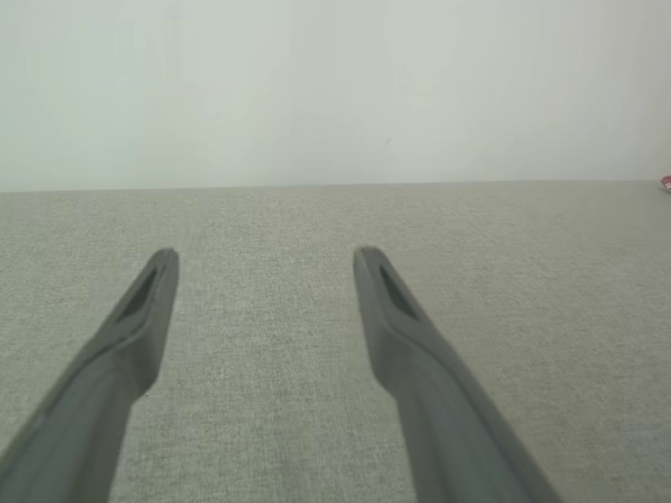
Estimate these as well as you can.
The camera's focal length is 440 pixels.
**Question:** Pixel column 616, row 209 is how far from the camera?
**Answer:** 427 millimetres.

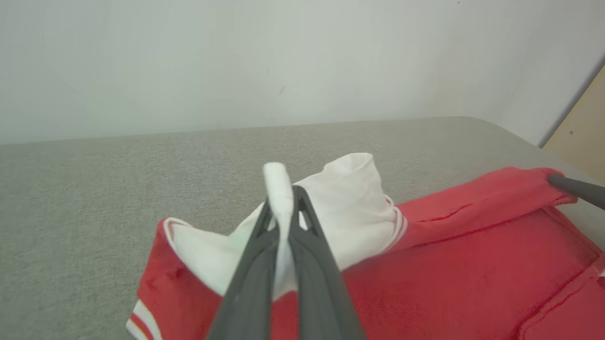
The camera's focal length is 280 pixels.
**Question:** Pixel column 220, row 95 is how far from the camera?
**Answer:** 484 millimetres.

